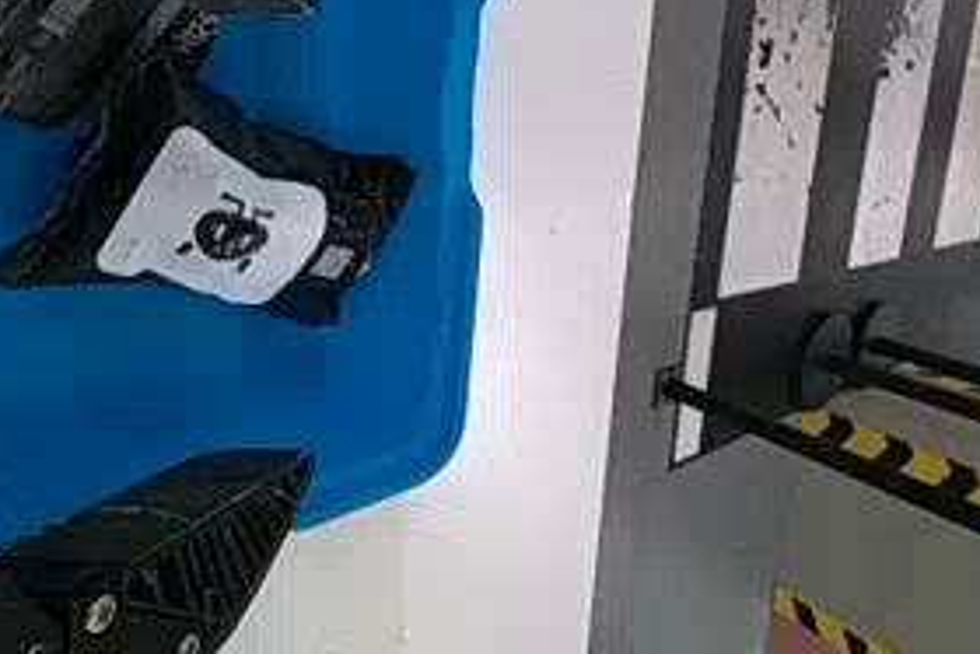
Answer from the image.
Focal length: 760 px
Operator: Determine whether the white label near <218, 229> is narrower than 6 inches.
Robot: Yes.
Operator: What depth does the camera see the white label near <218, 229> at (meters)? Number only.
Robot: 0.243
